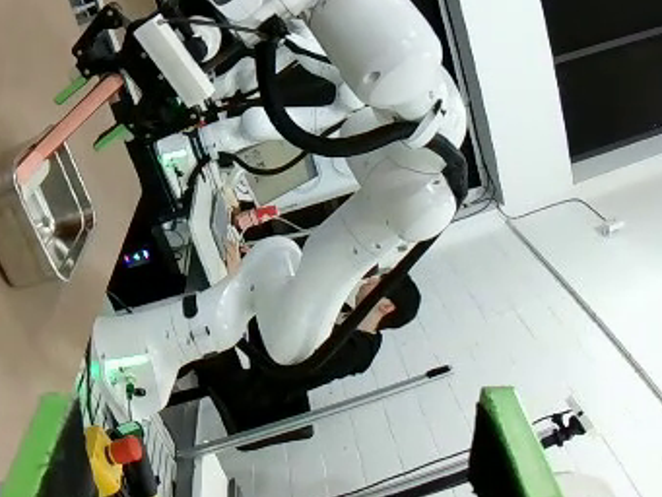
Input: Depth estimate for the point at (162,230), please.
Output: 2.663 m
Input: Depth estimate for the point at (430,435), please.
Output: 3.495 m
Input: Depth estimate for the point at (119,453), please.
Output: 0.926 m
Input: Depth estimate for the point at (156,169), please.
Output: 2.125 m
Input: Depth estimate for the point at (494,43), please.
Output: 4.671 m
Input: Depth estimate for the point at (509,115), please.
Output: 4.891 m
